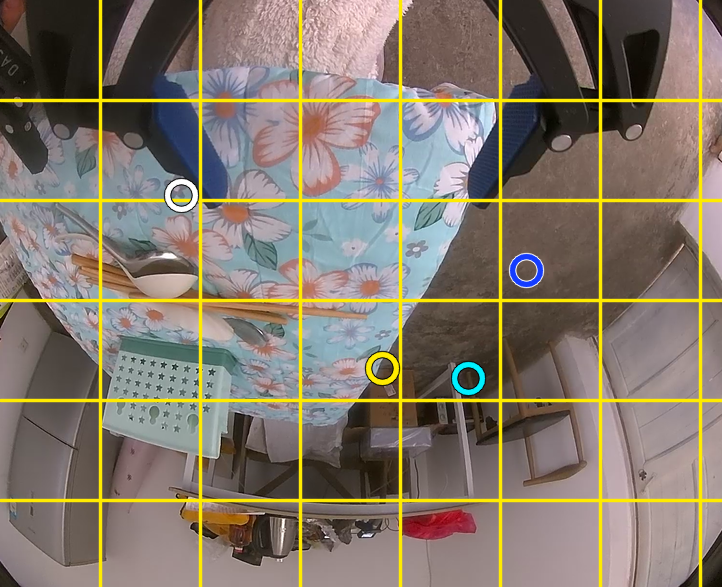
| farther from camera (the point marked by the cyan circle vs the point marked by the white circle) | The point marked by the cyan circle. |
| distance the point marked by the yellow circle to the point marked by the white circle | 1.36m. |
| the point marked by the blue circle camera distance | 0.94m. |
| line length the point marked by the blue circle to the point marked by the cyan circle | 0.77m. |
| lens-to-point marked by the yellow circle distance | 1.44m. |
